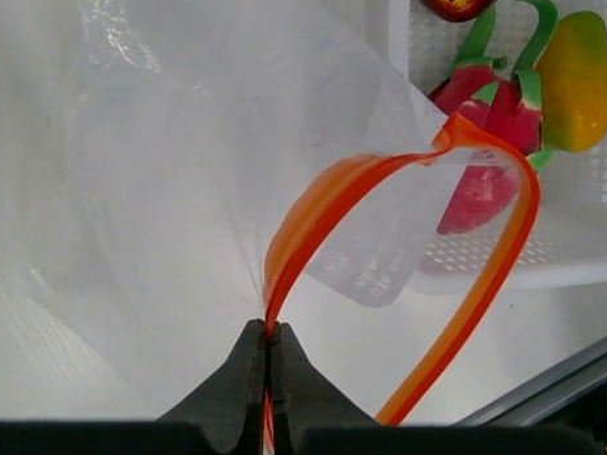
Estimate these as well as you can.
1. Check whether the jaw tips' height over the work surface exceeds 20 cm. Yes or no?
yes
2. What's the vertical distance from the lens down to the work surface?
about 39.8 cm
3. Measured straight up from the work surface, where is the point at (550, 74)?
about 4.9 cm
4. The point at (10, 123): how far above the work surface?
about 0.0 cm
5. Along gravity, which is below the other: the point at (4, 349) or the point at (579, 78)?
the point at (4, 349)
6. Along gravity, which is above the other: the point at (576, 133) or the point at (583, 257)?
the point at (583, 257)
